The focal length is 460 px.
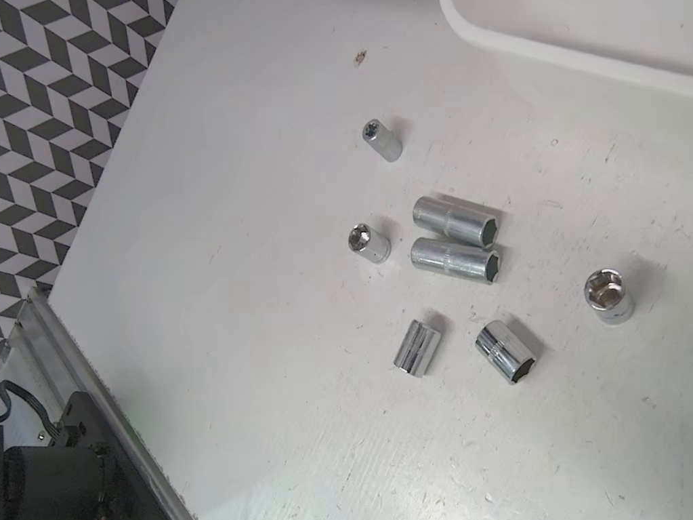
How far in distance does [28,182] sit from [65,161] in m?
0.04

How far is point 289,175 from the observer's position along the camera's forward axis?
0.34 metres

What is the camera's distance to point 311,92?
0.35 m

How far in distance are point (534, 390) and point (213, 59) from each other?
0.41m

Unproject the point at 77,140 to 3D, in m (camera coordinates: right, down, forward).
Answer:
(-0.292, -0.118, 0.557)

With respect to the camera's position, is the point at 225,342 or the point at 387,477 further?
the point at 225,342

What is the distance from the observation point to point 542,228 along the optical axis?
213mm

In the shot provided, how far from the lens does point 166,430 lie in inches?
13.54

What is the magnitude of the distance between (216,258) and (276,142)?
9.5 centimetres

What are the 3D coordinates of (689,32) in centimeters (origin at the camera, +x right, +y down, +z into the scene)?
(15.4, -9.4, 19.6)

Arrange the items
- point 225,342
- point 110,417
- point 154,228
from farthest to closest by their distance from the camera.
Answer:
point 154,228 > point 110,417 > point 225,342

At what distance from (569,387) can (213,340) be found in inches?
9.78

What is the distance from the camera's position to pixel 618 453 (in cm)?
16.6

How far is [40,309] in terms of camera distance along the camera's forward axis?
0.54 m

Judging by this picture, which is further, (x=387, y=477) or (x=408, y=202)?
(x=408, y=202)

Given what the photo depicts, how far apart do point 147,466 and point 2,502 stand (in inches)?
3.23

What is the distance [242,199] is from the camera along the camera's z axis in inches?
14.46

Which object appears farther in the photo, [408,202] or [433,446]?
[408,202]

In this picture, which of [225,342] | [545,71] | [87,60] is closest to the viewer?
[545,71]

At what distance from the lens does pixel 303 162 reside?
33.4cm

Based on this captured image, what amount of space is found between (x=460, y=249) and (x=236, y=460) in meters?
0.19

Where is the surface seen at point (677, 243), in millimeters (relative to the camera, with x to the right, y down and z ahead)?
(138, -7, 176)

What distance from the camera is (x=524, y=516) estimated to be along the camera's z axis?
180mm
